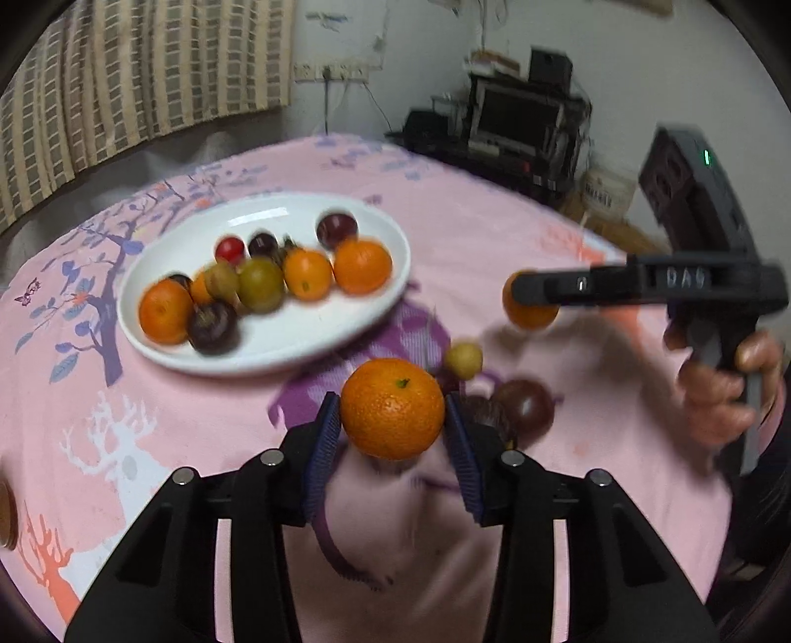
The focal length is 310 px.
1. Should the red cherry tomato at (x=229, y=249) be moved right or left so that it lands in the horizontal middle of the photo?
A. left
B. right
B
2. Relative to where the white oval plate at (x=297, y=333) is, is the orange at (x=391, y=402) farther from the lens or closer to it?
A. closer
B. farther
A
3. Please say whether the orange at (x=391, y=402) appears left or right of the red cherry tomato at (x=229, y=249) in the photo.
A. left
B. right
B
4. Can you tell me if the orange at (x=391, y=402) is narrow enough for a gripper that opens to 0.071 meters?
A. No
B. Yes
B
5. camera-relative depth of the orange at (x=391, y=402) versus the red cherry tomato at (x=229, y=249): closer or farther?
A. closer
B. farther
A
